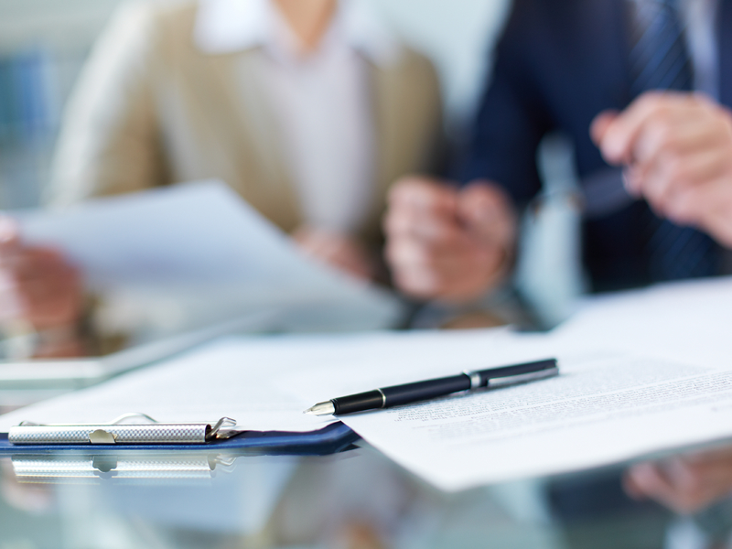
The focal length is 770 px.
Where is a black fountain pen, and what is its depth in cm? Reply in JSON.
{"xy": [438, 388], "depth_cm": 34.7}
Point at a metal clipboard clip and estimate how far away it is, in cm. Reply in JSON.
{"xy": [123, 433], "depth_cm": 32.4}
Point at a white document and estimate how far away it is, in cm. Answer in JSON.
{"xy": [201, 261], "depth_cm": 59.2}
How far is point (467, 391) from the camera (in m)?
0.354
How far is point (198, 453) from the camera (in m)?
0.324
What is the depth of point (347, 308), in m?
0.638
